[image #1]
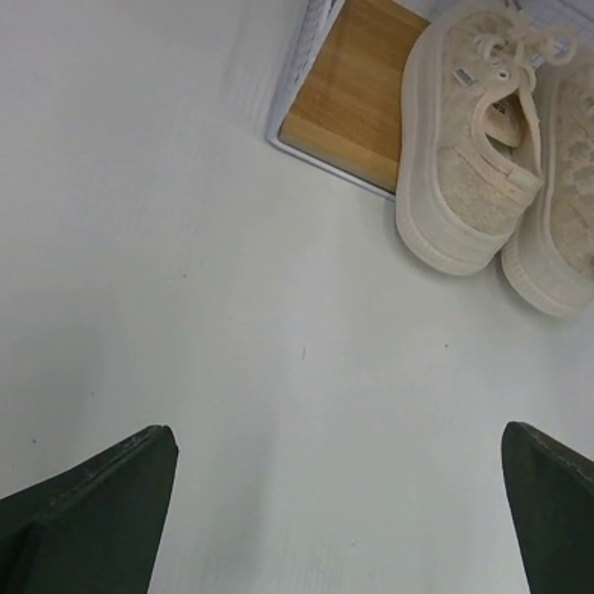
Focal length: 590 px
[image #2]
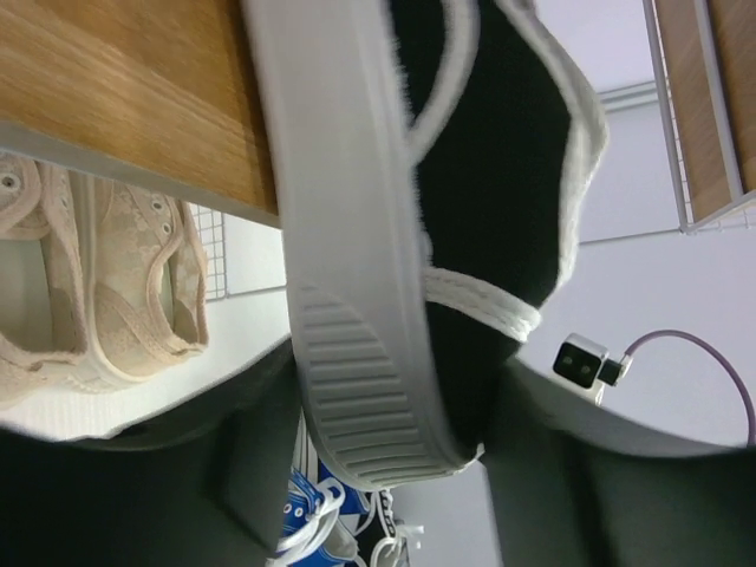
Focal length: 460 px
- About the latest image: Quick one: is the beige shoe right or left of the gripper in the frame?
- Left
